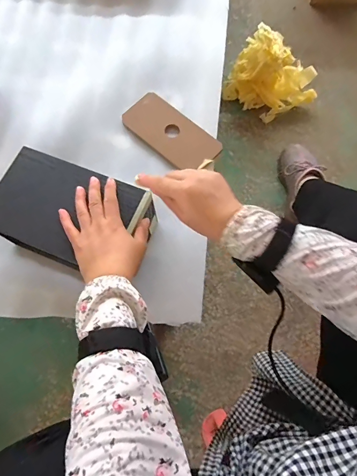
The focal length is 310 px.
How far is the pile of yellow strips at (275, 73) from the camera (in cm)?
84.7
